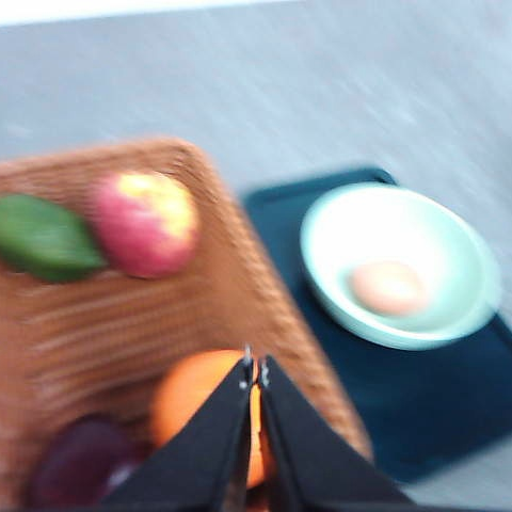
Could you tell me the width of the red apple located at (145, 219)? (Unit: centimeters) 7.2 cm
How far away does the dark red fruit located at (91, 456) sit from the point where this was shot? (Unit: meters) 0.240 m
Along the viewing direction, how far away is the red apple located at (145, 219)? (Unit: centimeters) 32.8 cm
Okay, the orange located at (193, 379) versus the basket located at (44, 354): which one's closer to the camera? The orange
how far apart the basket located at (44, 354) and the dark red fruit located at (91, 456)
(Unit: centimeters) 11.4 cm
